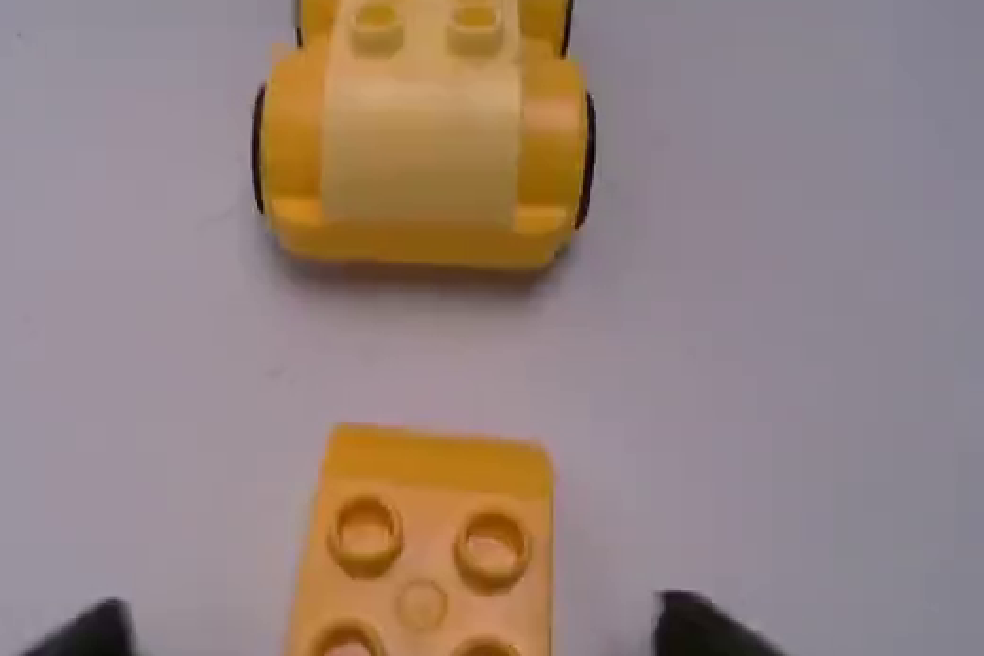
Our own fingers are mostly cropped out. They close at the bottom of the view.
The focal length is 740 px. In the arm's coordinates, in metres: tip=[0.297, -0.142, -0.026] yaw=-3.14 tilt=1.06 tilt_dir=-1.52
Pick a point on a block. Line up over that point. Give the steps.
Block: at (421, 609)
Where the gripper would land: (398, 636)
Error right in the picture ≈ 0.003 m
Error up in the picture ≈ 0.000 m
Picture right, in the arm's axes = (cos(yaw), sin(yaw)) = (cos(-3.14), sin(-3.14)) = (-1.000, -0.002)
Picture up, in the arm's axes = (-sin(yaw), cos(yaw)) = (0.002, -1.000)
Move = error right × picture right + error up × picture up = 0.003 × (-1.000, -0.002) + 0.000 × (0.002, -1.000) = (-0.003, 0.000) m
Target = tip + move = (0.297, -0.142) + (-0.003, 0.000) = (0.294, -0.142) m
Distance to move = √((-0.003)² + 0.000²) = 0.003 m
Lined up already (within 0.02 m)? 0.003 < 0.02, so yes
